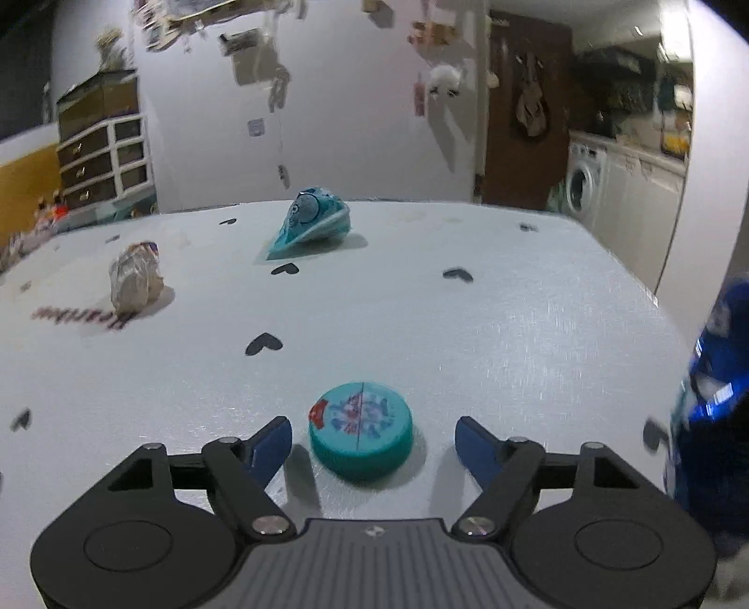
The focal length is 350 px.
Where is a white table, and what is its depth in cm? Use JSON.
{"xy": [515, 328], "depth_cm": 23.7}
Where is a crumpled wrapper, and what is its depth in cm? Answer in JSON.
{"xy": [135, 280], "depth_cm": 25.8}
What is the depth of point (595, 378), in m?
0.191
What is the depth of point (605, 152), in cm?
168.4
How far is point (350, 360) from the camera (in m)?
0.215
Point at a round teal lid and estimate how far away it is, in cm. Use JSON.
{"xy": [361, 431], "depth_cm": 15.0}
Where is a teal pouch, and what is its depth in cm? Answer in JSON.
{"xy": [312, 226], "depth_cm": 34.2}
